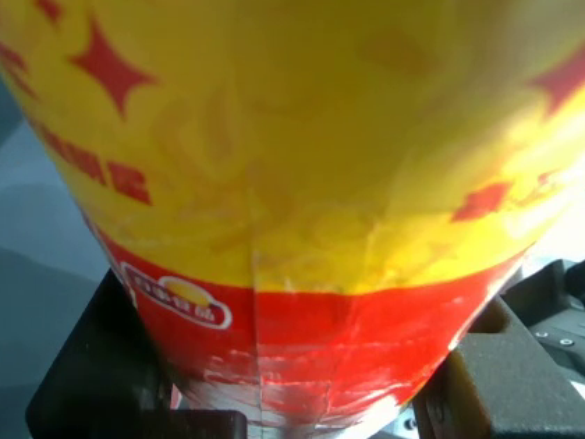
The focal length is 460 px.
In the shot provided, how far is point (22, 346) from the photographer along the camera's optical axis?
206mm

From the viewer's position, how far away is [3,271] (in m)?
0.22

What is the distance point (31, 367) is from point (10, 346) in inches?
0.57

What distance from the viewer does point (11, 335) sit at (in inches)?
8.13

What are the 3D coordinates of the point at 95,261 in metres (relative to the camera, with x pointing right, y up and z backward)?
(-0.106, -0.022, -0.239)

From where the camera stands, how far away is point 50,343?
211 millimetres

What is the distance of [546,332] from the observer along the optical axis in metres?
0.35

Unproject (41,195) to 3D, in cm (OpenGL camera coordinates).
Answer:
(-14.1, 1.3, -24.6)

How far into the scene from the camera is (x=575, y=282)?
12.88 inches

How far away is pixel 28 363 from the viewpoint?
20.3cm

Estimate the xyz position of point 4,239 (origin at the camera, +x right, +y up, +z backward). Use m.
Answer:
(-0.151, -0.010, -0.228)

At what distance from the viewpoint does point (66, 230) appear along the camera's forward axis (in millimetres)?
241

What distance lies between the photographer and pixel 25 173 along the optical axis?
250 millimetres
